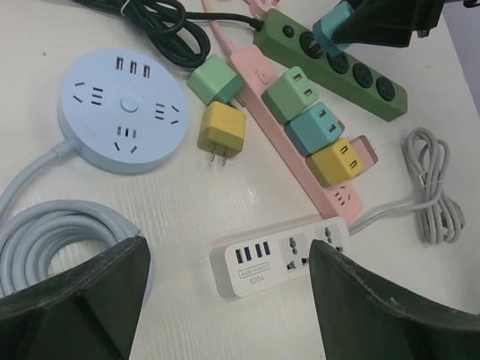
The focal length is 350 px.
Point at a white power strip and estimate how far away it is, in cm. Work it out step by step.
Position in the image: (248, 267)
Endpoints: (275, 233), (288, 280)
Size in the image = √((288 − 275)² + (280 − 233)²) = 49 px
True size ≈ 4.6 cm
Depth = focal length × true size / size in the image = 350 × 4.6 / 49 = 32.9 cm
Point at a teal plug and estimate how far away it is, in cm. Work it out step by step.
Position in the image: (316, 128)
Endpoints: (293, 144), (334, 116)
Size in the image = √((334 − 293)² + (144 − 116)²) = 50 px
True size ≈ 5.0 cm
Depth = focal length × true size / size in the image = 350 × 5.0 / 50 = 35.0 cm
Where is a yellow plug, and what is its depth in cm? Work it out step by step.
Position in the image: (336, 164)
Endpoints: (315, 176), (355, 152)
Size in the image = √((355 − 315)² + (176 − 152)²) = 47 px
True size ≈ 4.8 cm
Depth = focal length × true size / size in the image = 350 × 4.8 / 47 = 35.7 cm
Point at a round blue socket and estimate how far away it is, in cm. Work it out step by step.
Position in the image: (123, 107)
Endpoints: (74, 63), (168, 157)
Size in the image = √((168 − 74)² + (157 − 63)²) = 133 px
True size ≈ 10.6 cm
Depth = focal length × true size / size in the image = 350 × 10.6 / 133 = 27.9 cm
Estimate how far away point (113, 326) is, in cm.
10.8
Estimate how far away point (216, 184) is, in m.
0.356
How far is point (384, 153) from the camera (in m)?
0.502
